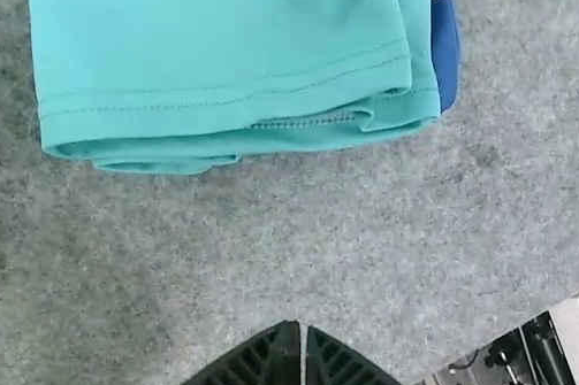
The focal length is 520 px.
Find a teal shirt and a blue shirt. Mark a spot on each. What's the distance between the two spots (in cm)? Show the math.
Teal shirt: pixel (223, 59), depth ≈ 19.4 cm
Blue shirt: pixel (446, 47), depth ≈ 21.7 cm
Gap across the image ≈ 8.8 cm
Depth gap = 21.7 - 19.4 = 2.3 cm
Total distance = sqrt(gap across the image^2 + depth gap^2) = sqrt(8.8^2 + 2.3^2) = 9.1 cm
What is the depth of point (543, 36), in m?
0.284
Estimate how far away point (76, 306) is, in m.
0.251
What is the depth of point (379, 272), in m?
0.287
